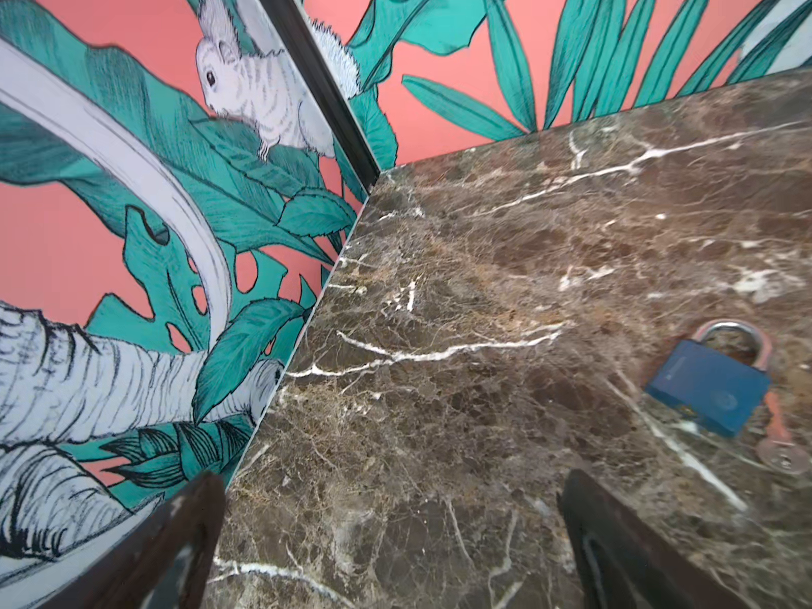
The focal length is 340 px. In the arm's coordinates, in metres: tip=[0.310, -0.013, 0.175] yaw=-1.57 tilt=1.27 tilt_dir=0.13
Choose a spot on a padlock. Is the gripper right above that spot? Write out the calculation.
Padlock: at (704, 383)
Going straight down, the gripper lands at: (498, 577)
Gap right in the picture ≈ 0.143 m
Gap up in the picture ≈ 0.075 m
Picture right, in the arm's axes = (cos(yaw), sin(yaw)) = (cos(-1.57), sin(-1.57)) = (0.001, -1.000)
Picture up, in the arm's axes = (-sin(yaw), cos(yaw)) = (1.000, 0.001)
Move = gap right × picture right + gap up × picture up = 0.143 × (0.001, -1.000) + 0.075 × (1.000, 0.001) = (0.075, -0.143) m
New position = tip + move = (0.310, -0.013) + (0.075, -0.143) = (0.385, -0.156) m
Length of the move = √(0.075² + (-0.143)²) = 0.161 m
Lined up (within 0.02 m)? 0.161 ≥ 0.02, so no
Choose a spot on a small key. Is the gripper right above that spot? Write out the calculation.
Small key: at (778, 451)
Going straight down, the gripper lands at: (498, 577)
Gap right in the picture ≈ 0.161 m
Gap up in the picture ≈ 0.040 m
Picture right, in the arm's axes = (cos(yaw), sin(yaw)) = (cos(-1.57), sin(-1.57)) = (0.001, -1.000)
Picture up, in the arm's axes = (-sin(yaw), cos(yaw)) = (1.000, 0.001)
Move = gap right × picture right + gap up × picture up = 0.161 × (0.001, -1.000) + 0.040 × (1.000, 0.001) = (0.040, -0.161) m
New position = tip + move = (0.310, -0.013) + (0.040, -0.161) = (0.350, -0.174) m
Length of the move = √(0.040² + (-0.161)²) = 0.166 m
Lined up (within 0.02 m)? 0.166 ≥ 0.02, so no
